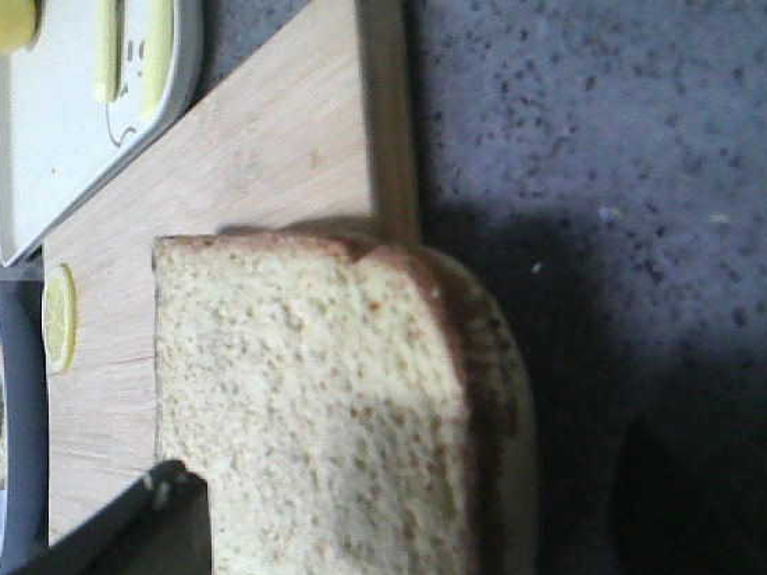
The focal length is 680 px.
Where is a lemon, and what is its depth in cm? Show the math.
Location: (57, 300)
Edge pixels: (59, 265), (59, 372)
Size in the image = 372 - 265 = 107 px
Actual size ≈ 5.8 cm
Distance = focal length · actual size / size in the image = 680 · 5.8 / 107 = 36.9 cm
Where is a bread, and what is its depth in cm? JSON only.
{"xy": [343, 390], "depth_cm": 14.3}
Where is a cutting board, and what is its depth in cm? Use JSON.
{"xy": [302, 138], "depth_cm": 19.0}
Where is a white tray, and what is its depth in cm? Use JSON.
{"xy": [64, 142], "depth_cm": 43.4}
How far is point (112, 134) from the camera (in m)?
0.363
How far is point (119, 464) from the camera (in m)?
0.304
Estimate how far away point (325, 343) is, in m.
0.148
